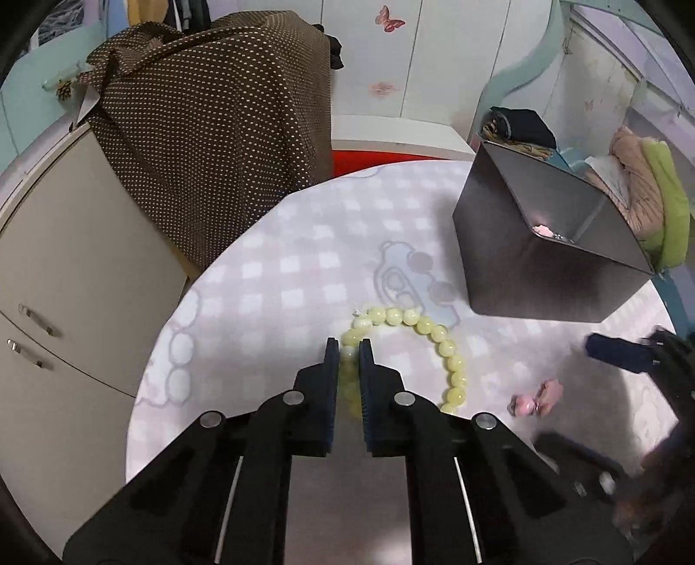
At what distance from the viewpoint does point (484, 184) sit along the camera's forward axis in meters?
0.14

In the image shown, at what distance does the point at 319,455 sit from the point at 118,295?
28.53 inches

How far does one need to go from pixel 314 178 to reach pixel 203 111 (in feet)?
0.94

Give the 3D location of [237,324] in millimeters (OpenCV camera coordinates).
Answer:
(-60, 24, 136)

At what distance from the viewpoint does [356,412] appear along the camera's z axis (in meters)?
0.11

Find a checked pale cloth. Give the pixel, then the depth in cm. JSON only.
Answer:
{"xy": [282, 278], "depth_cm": 15.4}

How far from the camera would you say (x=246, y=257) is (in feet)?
0.53

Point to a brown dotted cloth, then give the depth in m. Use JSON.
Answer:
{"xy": [209, 131], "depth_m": 0.402}

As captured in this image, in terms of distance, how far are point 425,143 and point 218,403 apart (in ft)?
3.54

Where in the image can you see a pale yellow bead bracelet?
[439,337]

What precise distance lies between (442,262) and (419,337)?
0.188 feet

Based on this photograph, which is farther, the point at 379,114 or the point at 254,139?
the point at 379,114

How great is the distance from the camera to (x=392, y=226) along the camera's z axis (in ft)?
0.60

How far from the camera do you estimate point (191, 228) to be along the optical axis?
2.088 ft

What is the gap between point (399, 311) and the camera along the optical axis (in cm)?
14.5

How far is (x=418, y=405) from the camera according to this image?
7.4 cm

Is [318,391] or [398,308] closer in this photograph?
[318,391]

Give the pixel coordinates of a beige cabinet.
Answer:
[65,283]

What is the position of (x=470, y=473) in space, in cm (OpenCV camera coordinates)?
(3.5, 5.6, 5.6)

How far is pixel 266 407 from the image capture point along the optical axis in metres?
0.07
